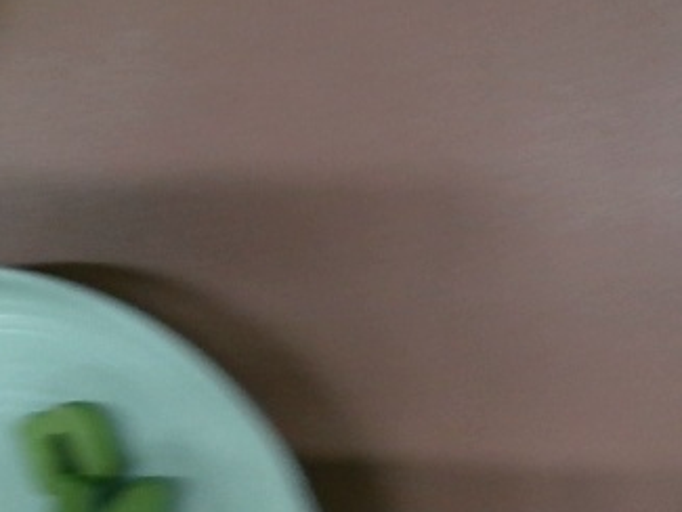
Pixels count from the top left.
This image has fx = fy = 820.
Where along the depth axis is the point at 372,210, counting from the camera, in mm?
Looks like 232 millimetres.
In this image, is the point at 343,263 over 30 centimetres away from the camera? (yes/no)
No
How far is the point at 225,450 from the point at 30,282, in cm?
7.0 centimetres or so.
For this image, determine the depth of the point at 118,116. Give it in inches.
Around 9.4 inches.
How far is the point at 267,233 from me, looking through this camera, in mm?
237 millimetres from the camera.
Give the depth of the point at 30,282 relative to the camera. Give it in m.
It's about 0.224 metres away.
